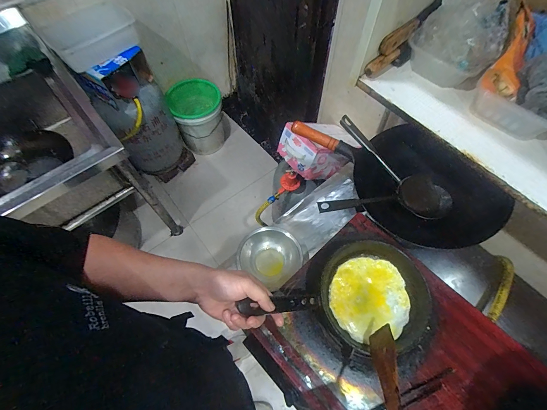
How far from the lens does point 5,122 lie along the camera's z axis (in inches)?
39.81

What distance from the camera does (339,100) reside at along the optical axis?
3.417 ft

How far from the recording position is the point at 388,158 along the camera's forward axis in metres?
0.765

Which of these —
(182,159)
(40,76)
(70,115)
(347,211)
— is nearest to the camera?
(347,211)

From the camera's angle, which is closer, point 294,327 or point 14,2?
point 294,327

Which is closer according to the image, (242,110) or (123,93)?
(123,93)

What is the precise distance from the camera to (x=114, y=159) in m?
0.866

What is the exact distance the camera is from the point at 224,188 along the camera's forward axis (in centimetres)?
173.2

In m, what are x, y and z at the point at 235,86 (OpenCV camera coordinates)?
(-0.259, -0.813, 1.909)

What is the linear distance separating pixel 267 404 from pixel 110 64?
151.2cm

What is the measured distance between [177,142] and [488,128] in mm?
1375

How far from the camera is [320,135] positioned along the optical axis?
0.743 meters

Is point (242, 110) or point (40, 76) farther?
point (242, 110)

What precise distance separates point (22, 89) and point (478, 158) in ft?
4.681

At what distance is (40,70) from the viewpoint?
1.010 m

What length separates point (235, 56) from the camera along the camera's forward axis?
1781 millimetres

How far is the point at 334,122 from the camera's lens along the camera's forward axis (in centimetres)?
113.1

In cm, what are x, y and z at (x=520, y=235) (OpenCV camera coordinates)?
(71.4, 8.9, 80.5)

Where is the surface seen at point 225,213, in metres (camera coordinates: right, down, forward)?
(-0.281, 0.049, 1.637)

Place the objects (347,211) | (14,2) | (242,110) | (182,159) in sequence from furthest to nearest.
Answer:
(242,110)
(182,159)
(14,2)
(347,211)

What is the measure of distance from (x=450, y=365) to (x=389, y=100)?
517mm

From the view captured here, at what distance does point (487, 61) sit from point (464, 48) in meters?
0.071

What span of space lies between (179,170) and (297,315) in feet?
4.559
